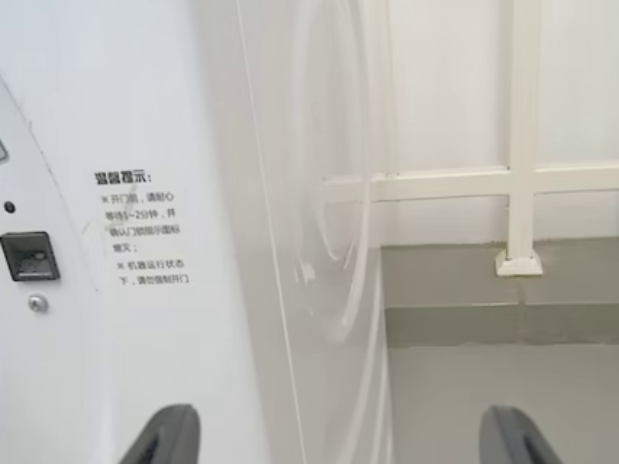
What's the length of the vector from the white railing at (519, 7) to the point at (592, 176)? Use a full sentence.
The actual distance between the white railing at (519, 7) and the point at (592, 176) is close to 0.295 m.
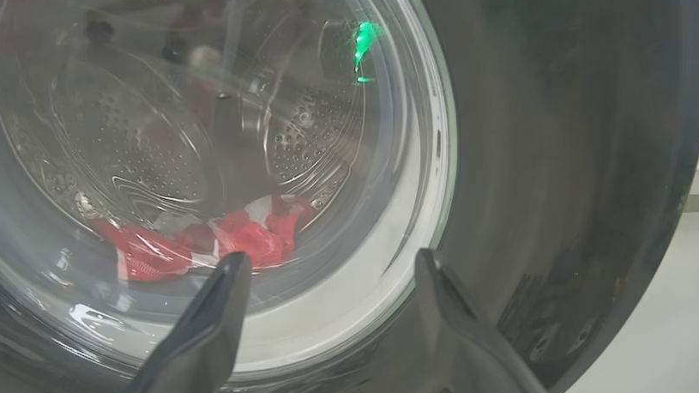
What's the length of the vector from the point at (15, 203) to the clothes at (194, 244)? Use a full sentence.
The actual distance between the point at (15, 203) and the clothes at (194, 244) is close to 0.141 m.
